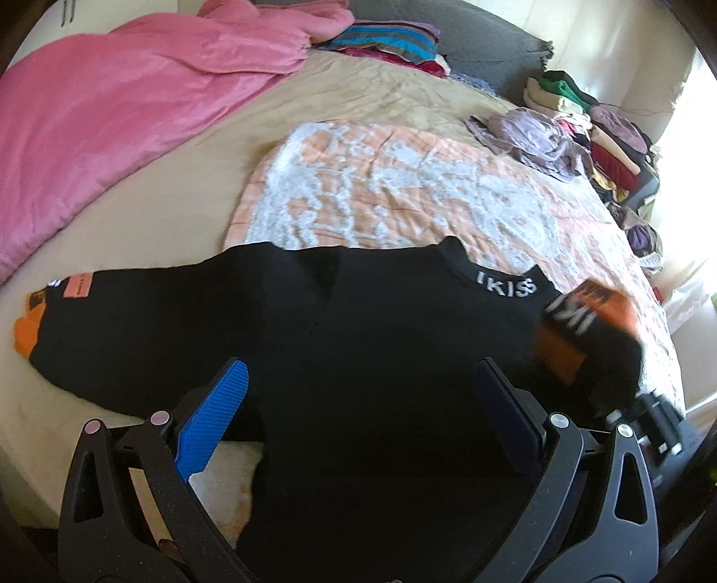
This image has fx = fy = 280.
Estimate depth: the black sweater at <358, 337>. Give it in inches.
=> About 8.1 in
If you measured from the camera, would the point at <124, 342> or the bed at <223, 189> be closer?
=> The point at <124, 342>
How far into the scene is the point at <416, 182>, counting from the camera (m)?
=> About 0.375 m
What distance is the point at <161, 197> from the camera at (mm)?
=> About 274 mm
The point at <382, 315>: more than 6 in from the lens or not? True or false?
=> True
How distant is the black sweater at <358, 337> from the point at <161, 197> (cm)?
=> About 30.2 cm
